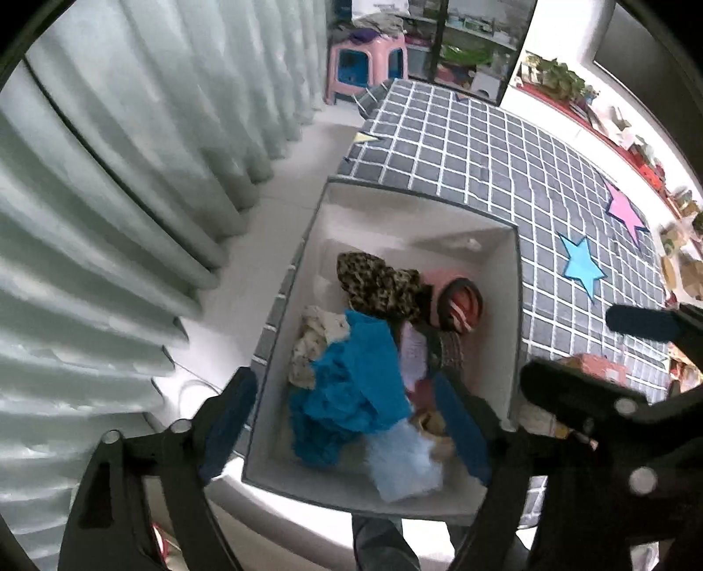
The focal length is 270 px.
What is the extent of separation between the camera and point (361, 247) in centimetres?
32.6

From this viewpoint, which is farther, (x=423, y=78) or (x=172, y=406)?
(x=423, y=78)

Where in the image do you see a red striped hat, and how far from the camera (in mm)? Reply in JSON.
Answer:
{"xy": [462, 302], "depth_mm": 244}

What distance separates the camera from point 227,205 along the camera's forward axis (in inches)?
32.06

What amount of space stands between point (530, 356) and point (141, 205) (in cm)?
82.8

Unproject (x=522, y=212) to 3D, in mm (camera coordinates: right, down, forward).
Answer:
(285, -140, 348)

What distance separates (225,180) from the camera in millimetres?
797

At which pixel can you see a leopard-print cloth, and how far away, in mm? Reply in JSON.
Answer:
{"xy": [377, 286], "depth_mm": 276}

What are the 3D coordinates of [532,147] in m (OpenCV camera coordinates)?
(0.393, -0.318, 0.394)

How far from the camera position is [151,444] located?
0.201 ft

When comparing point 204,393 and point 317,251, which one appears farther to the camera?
point 204,393

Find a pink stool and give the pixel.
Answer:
(364,66)

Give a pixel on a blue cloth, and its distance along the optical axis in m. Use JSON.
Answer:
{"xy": [351, 387], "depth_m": 0.185}

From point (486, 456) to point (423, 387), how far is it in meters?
0.192

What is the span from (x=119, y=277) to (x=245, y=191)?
57.0 centimetres

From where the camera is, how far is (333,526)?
0.646 metres

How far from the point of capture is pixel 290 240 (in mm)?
959

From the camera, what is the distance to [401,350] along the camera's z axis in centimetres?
22.2

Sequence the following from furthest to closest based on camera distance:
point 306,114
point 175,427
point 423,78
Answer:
1. point 423,78
2. point 306,114
3. point 175,427

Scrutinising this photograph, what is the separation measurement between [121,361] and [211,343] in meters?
0.342

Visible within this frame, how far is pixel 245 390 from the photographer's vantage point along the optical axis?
96 mm

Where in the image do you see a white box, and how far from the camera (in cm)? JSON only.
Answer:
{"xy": [516, 281], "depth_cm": 21.7}
